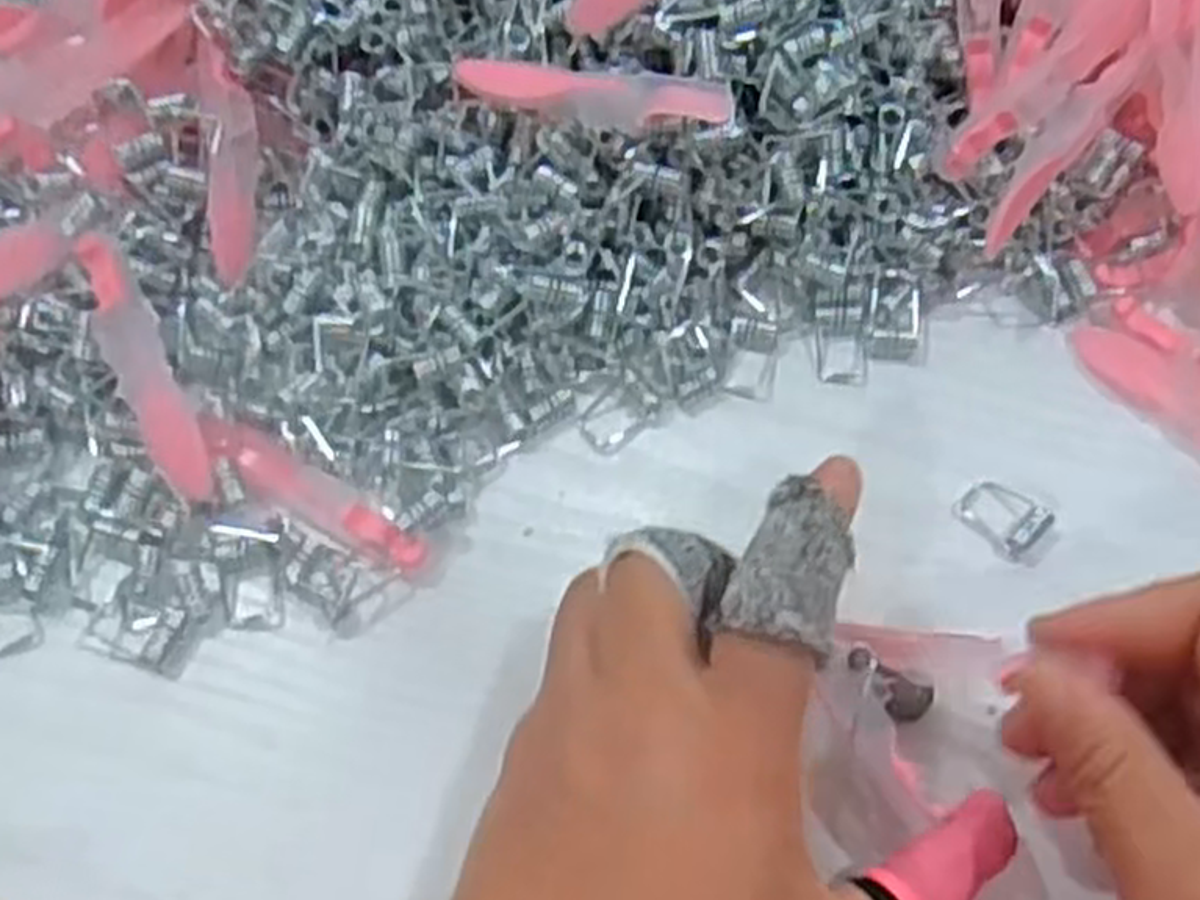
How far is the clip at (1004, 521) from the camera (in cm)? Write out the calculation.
Opposite edges: (971, 484), (1042, 543)
Real span ≈ 2.5 cm
Apparent span = √((1042 − 971)² + (543 − 484)²) = 92 px
Focal length ≈ 1260 px
Depth = focal length × real span / apparent span = 1260 × 2.5 / 92 = 34.2 cm
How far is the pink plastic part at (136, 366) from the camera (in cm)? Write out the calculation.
Opposite edges: (84, 234), (202, 502)
Real span ≈ 7.7 cm
Apparent span = √((202 − 84)² + (502 − 234)²) = 293 px
Depth = focal length × real span / apparent span = 1260 × 7.7 / 293 = 33.1 cm
